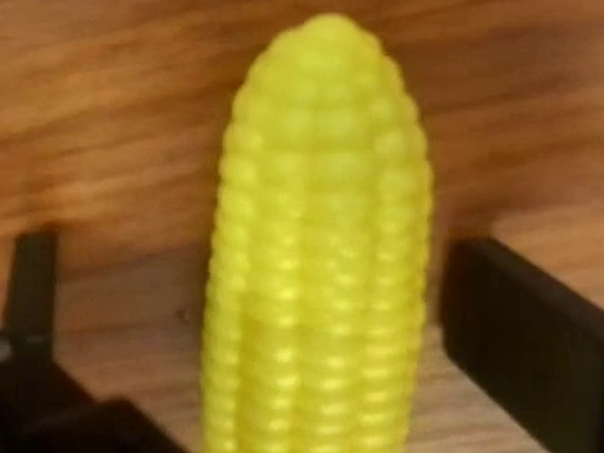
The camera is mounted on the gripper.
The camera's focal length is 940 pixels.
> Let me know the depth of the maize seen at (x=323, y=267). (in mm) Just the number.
146
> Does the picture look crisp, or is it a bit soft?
A bit soft and blurry
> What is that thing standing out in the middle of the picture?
It is a yellow ear of corn, possibly a toy one.
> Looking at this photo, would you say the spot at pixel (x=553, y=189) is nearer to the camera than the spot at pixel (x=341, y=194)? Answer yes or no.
no
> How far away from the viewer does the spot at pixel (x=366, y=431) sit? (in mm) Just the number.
158
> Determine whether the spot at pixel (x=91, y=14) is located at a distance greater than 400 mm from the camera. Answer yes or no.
no
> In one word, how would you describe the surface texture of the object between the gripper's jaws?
Bumpy
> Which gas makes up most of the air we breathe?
Nitrogen
